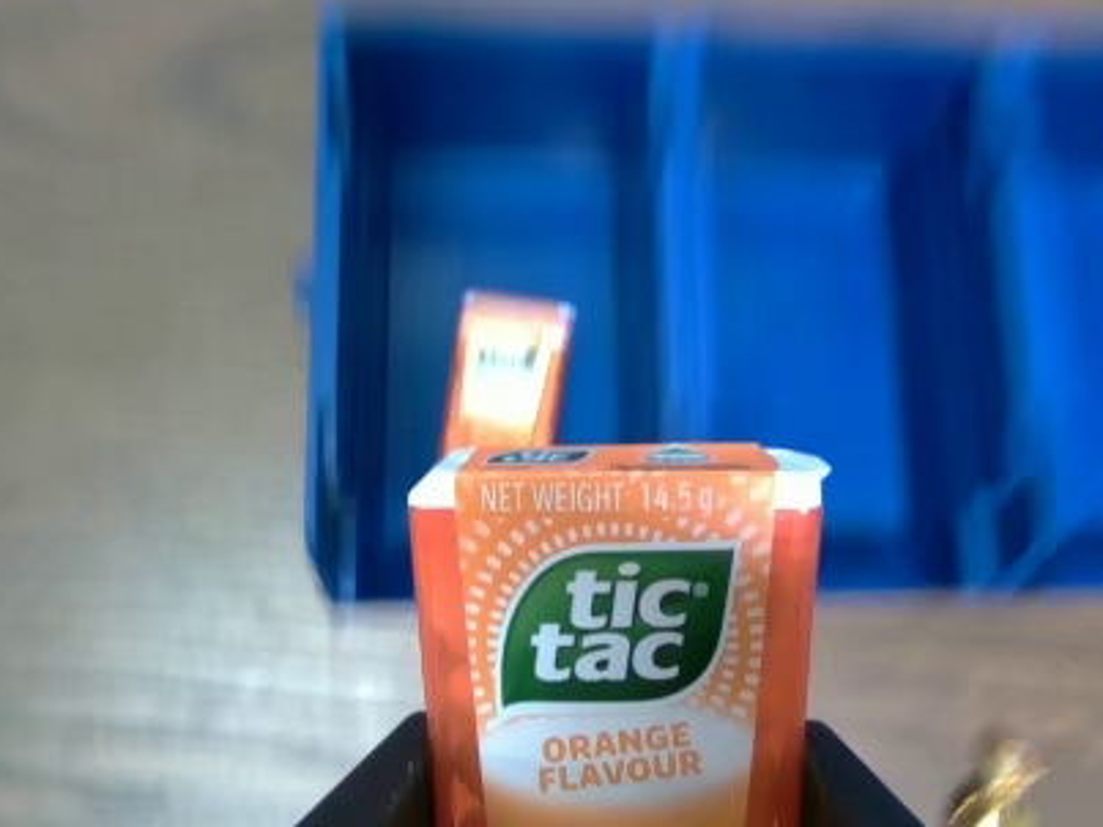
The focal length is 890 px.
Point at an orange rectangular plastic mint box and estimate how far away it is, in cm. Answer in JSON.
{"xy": [614, 562], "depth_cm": 7.7}
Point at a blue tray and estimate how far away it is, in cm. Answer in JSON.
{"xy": [956, 261], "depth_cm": 28.0}
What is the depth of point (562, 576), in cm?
7.7
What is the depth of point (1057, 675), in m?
0.316
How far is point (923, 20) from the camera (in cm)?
35.6
